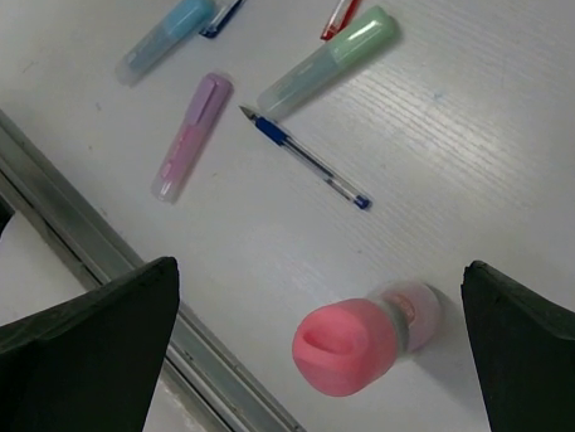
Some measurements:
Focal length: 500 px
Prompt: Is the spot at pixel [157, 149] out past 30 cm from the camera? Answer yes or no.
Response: Yes

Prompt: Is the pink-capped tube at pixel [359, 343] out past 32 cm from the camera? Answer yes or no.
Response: No

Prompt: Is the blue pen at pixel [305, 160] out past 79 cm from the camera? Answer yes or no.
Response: No

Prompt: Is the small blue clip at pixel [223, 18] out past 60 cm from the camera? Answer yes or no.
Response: No

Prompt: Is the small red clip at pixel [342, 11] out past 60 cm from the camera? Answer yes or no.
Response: No

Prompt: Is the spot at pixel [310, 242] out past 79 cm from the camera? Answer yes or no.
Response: No

